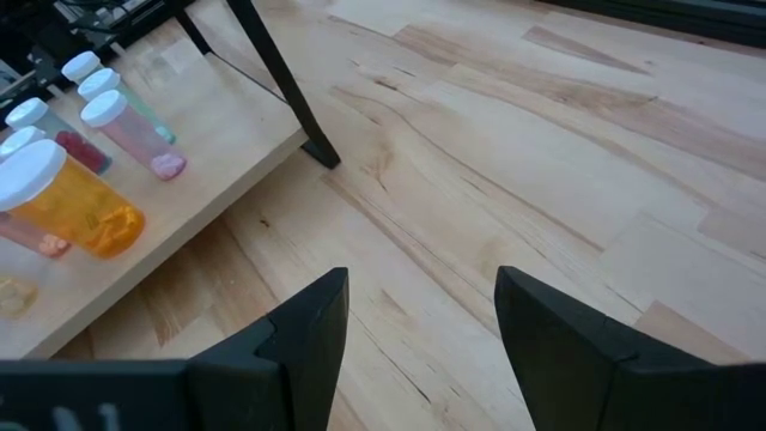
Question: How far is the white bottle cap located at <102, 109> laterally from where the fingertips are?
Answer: That's 183 millimeters left.

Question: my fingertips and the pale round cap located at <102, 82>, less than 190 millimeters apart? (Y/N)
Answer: N.

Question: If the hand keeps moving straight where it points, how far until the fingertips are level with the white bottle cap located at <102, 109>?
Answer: 147 millimeters or so.

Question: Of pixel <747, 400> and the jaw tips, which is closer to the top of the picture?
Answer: The jaw tips are closer to the top edge than pixel <747, 400>.

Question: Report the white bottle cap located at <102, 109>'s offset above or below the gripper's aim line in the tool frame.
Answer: It's 34 millimeters up in the gripper's frame.

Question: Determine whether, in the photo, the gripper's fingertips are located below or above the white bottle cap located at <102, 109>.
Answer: In the photo, the gripper's fingertips are below the white bottle cap located at <102, 109>.

